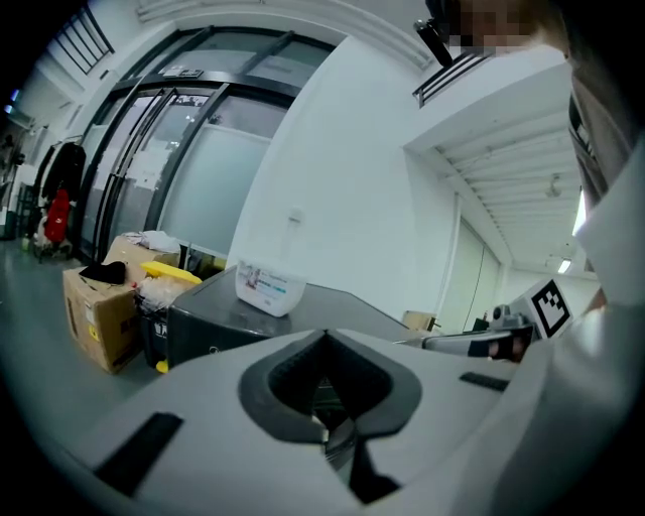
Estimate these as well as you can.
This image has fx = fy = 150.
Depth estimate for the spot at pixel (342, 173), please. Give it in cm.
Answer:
114.9 cm
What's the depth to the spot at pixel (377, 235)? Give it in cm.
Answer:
128.1 cm
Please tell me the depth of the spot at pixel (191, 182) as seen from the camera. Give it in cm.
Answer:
109.5 cm
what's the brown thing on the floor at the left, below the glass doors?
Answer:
a cardboard box
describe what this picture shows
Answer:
A fisheye view from a gripper with dark jaws in a white-walled room, with a white plastic tub on a grey surface, glass doors and a cardboard box to the left, and a person at the upper right.
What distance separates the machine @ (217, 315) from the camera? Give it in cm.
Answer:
20.6 cm
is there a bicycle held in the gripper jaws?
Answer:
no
